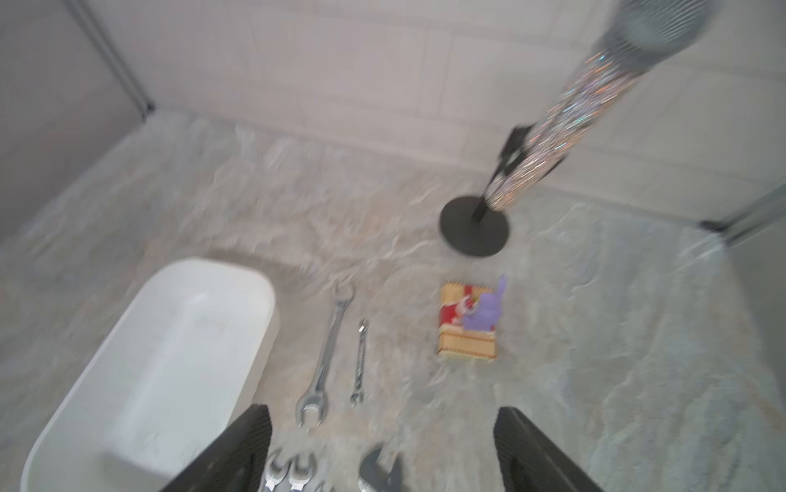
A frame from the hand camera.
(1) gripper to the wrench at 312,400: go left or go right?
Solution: From what I can see, left.
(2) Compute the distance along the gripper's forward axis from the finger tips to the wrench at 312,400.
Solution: About 15.2 centimeters along the axis.
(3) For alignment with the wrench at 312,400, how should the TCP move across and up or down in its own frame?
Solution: Shift 8.5 centimeters left and 19.6 centimeters down.
